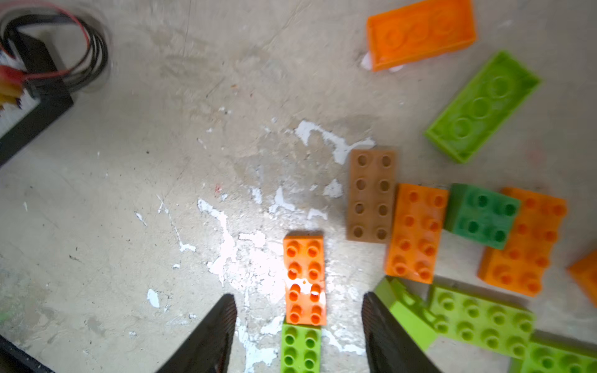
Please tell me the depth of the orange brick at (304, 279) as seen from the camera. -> About 6.4 inches
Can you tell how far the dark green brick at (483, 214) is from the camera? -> About 5.2 inches
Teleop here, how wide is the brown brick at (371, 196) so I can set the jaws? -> About 1.3 inches
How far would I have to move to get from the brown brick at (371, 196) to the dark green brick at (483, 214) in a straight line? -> About 2.7 inches
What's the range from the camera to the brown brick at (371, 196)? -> About 6.0 inches
